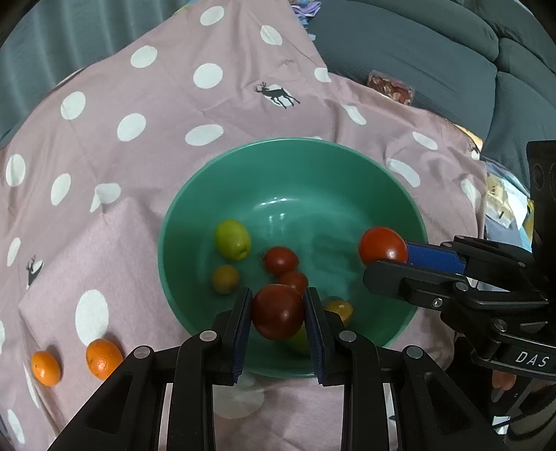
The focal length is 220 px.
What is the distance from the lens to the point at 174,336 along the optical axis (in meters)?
0.16

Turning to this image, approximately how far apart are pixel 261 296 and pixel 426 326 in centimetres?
18.7

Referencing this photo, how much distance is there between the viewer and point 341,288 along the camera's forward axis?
20.4 centimetres

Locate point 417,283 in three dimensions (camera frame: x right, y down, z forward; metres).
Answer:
(0.063, 0.025, 0.084)

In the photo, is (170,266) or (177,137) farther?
(177,137)

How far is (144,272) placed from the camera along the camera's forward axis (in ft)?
0.63

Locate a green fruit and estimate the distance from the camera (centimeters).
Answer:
(233, 239), 20.5 centimeters

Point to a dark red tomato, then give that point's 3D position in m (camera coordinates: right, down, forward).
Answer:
(277, 311), at (0.000, 0.041, 0.103)

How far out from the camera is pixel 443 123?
0.41 metres

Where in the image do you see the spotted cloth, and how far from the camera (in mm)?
[164,96], 388 mm

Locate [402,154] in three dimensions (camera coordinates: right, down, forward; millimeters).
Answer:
(232, -136, 359)

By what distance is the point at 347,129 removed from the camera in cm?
37.4

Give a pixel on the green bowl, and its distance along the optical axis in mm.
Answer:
(193,191), 189 mm

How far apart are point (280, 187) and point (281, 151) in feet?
0.14

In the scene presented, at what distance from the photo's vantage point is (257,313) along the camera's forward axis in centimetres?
10.5

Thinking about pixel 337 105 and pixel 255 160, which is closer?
pixel 255 160

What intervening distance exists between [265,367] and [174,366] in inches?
2.41

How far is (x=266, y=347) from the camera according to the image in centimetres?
16.0

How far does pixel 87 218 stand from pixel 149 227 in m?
0.14

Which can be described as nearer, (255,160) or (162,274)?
(162,274)

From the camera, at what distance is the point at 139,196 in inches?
9.77
